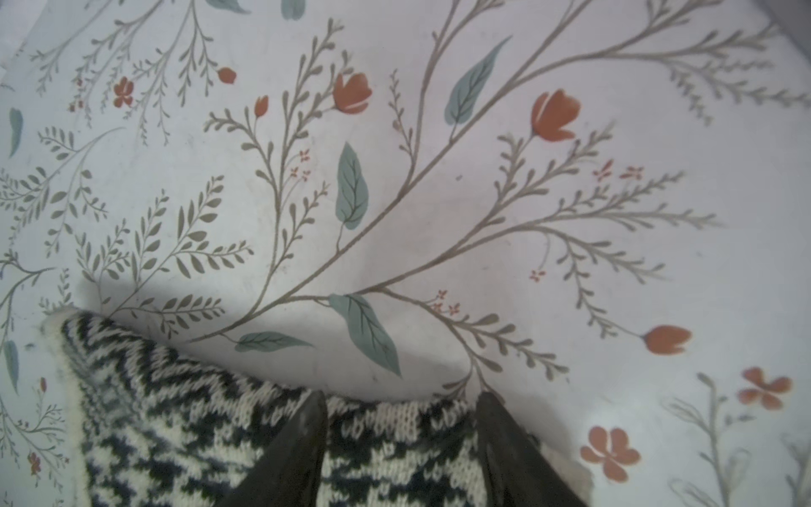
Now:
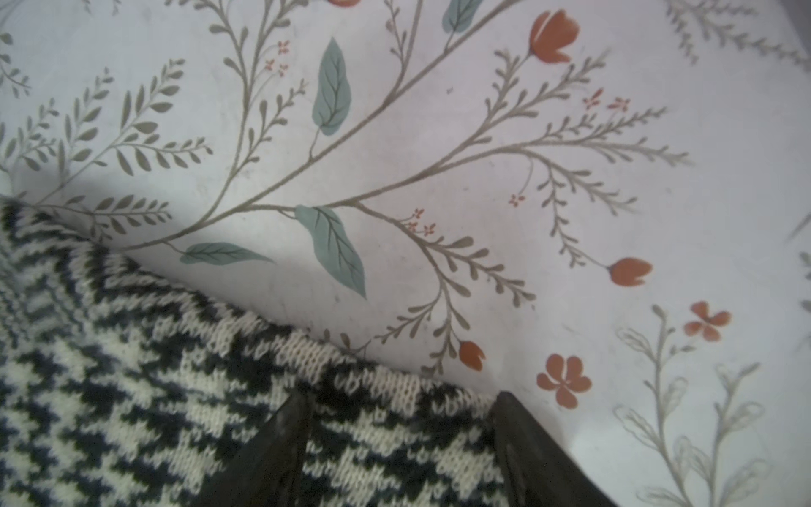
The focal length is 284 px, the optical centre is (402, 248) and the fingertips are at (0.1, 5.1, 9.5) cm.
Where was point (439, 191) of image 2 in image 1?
[459, 272]
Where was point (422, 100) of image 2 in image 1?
[433, 189]
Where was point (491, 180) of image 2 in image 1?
[509, 258]
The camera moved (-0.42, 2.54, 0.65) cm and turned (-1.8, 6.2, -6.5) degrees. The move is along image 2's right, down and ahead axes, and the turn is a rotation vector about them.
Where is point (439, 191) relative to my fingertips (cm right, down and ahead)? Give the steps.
Same point in image 1: (459, 272)
Lens distortion: small
Corrected for the turn = (459, 272) rotated by (1.8, -6.2, 6.5) degrees = (425, 267)
Disparity in y = 267 − 191 = 76 px
Pixels from centre = 267 − 248 = 19 px
Depth = (focal length × move down − pixels from centre × move ahead) / disparity = (284 × 2.54 − 19 × 0.65) / 76 = (721.36 − 12.35) / 76 = 709.01 / 76 = 9.3 cm
Right of the camera = (x − centre x) × depth / focal length = (439 − 402) × 9.3 / 284 = 1.2 cm
Down from the camera = (y − centre y) × depth / focal length = (191 − 248) × 9.3 / 284 = -1.9 cm
From the fingertips = (right, down, depth) − fingertips = (1.2, -1.9, 9.3) − (0.1, 5.1, 9.5) = (1.1, -7.0, -0.2) cm
Between the fingers? no
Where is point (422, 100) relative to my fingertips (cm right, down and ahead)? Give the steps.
Same point in image 1: (433, 189)
Lens distortion: small
Corrected for the turn = (433, 189) rotated by (1.8, -6.2, 6.5) degrees = (409, 182)
Disparity in y = 182 − 100 = 82 px
Pixels from centre = 182 − 248 = -66 px
Depth = (focal length × move down − pixels from centre × move ahead) / disparity = (284 × 2.54 − (-66) × 0.65) / 82 = (721.36 − (-42.9)) / 82 = 764.26 / 82 = 9.3 cm
Right of the camera ≈ 0.7 cm
Down from the camera ≈ -4.5 cm
From the fingertips = (right, down, depth) − fingertips = (0.7, -4.5, 9.3) − (0.1, 5.1, 9.5) = (0.6, -9.6, -0.2) cm
Between the fingers? no
